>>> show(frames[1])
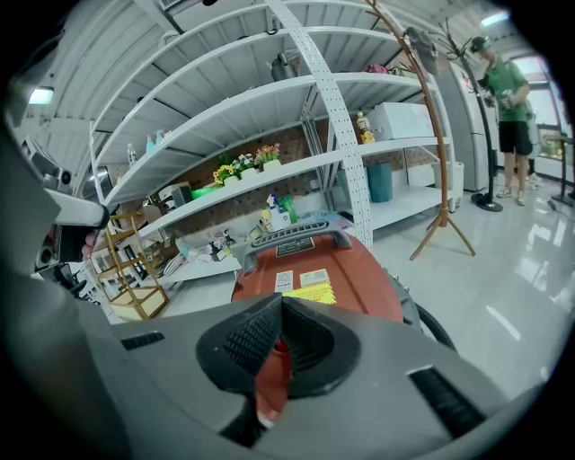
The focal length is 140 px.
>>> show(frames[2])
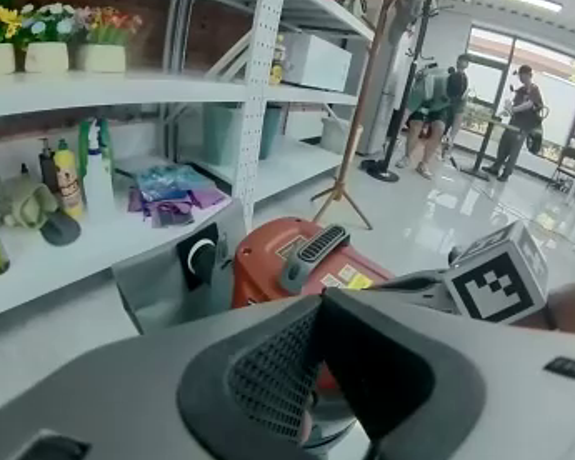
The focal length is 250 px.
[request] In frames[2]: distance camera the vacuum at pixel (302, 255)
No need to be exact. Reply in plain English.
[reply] Estimated at 316 mm.
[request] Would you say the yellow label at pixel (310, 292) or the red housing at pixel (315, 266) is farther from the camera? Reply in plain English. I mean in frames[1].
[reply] My answer is the red housing.
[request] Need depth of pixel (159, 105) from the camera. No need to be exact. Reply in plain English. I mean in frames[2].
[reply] 1085 mm.
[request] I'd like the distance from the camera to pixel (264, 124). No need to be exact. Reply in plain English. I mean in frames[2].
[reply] Depth: 1177 mm.
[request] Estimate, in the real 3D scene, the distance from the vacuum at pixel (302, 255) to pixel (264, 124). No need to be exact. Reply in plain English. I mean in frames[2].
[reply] Roughly 1034 mm in a straight line.
